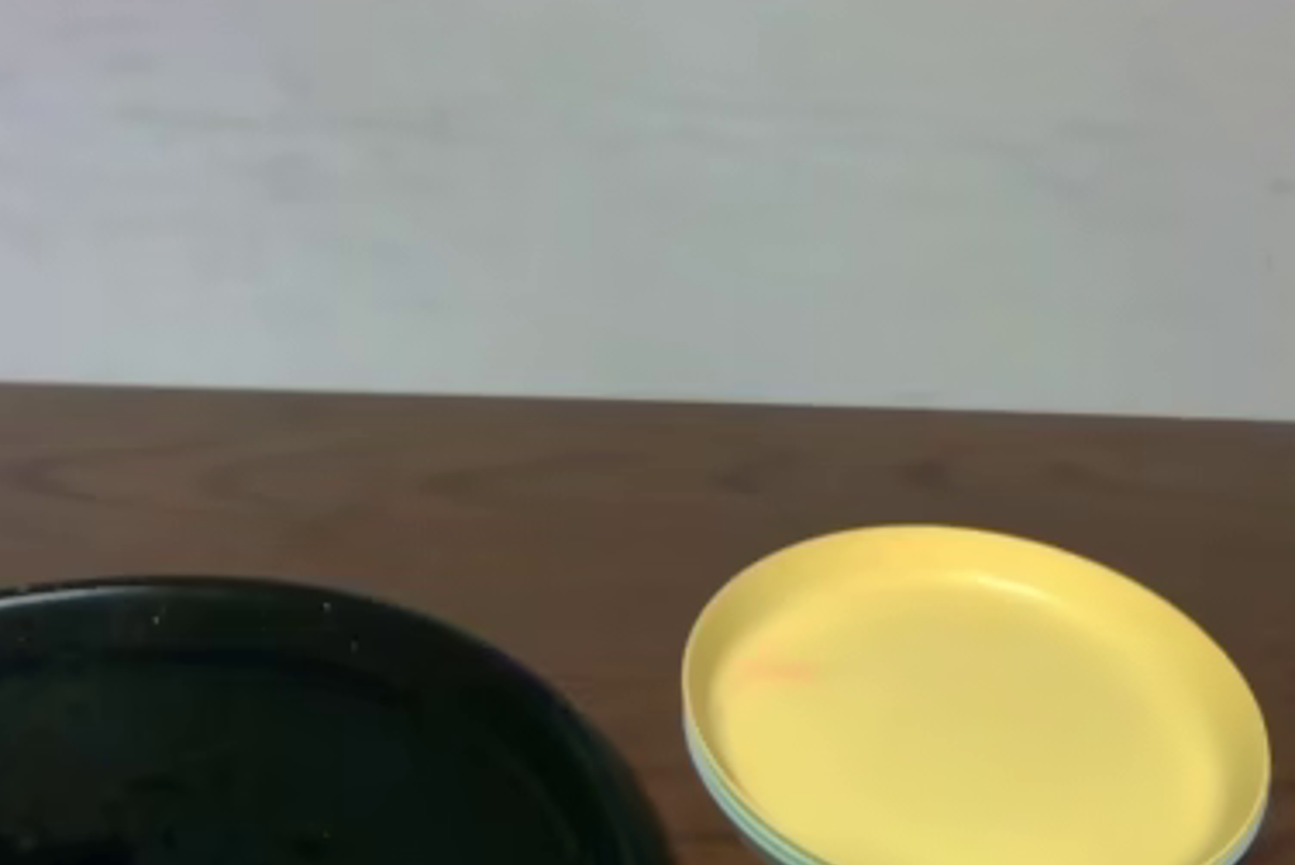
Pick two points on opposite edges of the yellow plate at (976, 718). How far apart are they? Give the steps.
Actual span ~ 18.5 cm
Opposite edges: (683, 679), (1269, 762)
Span in pixels = sqrt((1269 - 683)**2 + (762 - 679)**2) = 592 px
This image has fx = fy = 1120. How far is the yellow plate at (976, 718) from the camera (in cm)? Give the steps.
Distance = focal length * actual span / span in pixels = 1120 * 18.5 / 592 = 35.0 cm
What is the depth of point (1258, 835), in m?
0.347
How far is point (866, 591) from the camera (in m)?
0.423
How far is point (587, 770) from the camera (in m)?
0.328
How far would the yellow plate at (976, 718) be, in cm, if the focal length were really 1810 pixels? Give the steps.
Distance = focal length * actual span / span in pixels = 1810 * 18.5 / 592 = 56.6 cm
